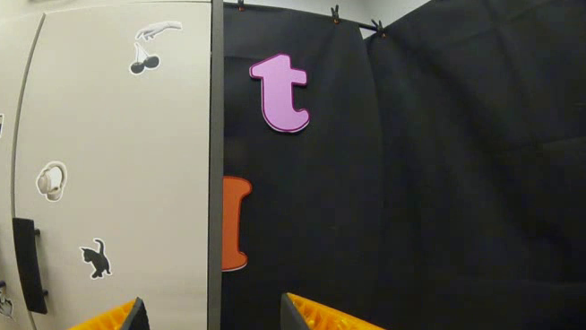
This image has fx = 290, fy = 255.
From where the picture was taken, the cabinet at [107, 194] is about 26.4 centimeters away.
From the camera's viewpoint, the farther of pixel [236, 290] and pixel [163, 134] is pixel [236, 290].
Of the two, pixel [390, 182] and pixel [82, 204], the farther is pixel [390, 182].
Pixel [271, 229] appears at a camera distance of 76.8 centimeters.
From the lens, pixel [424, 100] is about 85.4 centimeters away.
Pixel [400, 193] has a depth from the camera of 89.2 centimeters.
